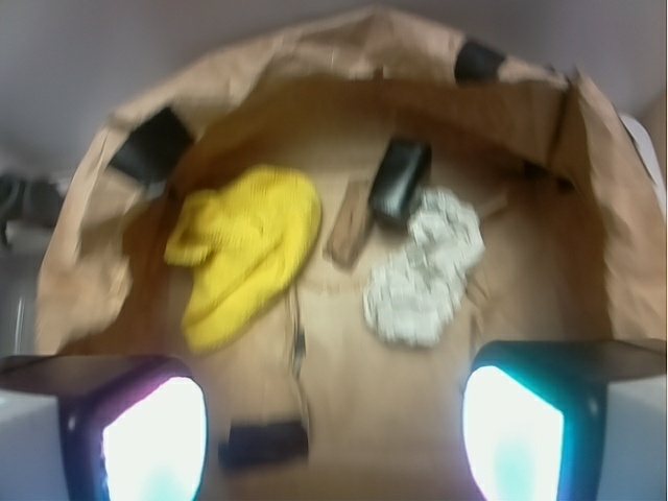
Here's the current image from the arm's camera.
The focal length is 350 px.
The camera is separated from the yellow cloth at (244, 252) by 19.5 centimetres.
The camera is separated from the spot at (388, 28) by 14.9 centimetres.
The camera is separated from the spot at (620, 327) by 10.5 centimetres.
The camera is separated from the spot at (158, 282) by 18.7 centimetres.
